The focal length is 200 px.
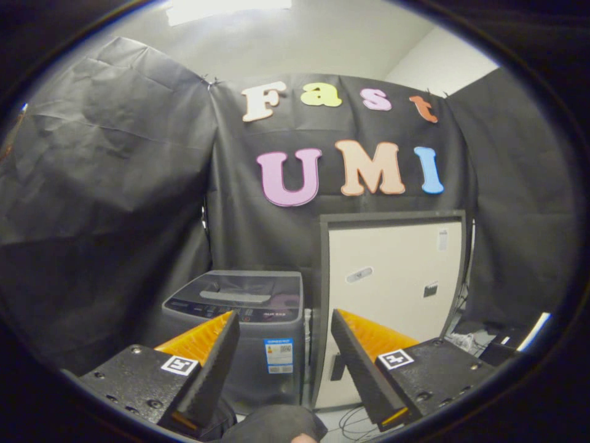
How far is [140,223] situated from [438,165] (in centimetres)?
105.8

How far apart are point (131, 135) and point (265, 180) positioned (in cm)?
45.0

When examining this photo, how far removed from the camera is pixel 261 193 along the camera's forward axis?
609 mm

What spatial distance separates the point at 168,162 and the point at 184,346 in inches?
24.39

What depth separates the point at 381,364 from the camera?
2.37 inches

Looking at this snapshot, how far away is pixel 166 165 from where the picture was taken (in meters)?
0.505

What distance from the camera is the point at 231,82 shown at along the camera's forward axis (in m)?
0.587

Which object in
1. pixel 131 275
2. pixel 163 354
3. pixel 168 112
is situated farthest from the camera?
pixel 168 112

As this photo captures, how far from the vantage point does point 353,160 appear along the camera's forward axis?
1.993 feet

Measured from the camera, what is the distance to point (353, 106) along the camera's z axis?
2.045 ft

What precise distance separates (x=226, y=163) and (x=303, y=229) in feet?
1.141

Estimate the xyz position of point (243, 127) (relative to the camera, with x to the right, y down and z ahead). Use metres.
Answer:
(-0.174, -0.372, 0.608)

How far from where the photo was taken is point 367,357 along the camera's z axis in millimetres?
71

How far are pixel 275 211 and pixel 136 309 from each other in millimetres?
539

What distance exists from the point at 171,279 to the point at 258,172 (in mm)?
473

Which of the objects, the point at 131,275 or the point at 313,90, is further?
the point at 313,90

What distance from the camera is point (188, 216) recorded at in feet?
1.915

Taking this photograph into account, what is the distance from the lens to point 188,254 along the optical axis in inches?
22.35

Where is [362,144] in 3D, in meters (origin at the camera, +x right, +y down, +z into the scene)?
(0.229, -0.298, 0.611)

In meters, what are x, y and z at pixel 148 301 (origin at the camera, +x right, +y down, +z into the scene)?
(-0.425, 0.262, 0.426)

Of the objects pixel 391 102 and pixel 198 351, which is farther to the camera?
pixel 391 102

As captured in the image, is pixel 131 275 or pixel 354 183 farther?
pixel 354 183

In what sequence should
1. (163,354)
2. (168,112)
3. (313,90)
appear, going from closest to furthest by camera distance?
(163,354) < (168,112) < (313,90)
